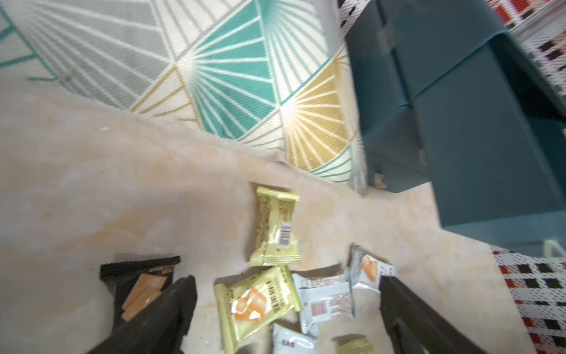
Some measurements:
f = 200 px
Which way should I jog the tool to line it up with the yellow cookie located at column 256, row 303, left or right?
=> left
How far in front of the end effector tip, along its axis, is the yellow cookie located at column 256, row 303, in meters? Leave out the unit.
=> 0.056
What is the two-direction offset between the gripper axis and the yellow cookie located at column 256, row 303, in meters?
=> 0.028 left, then 0.100 down
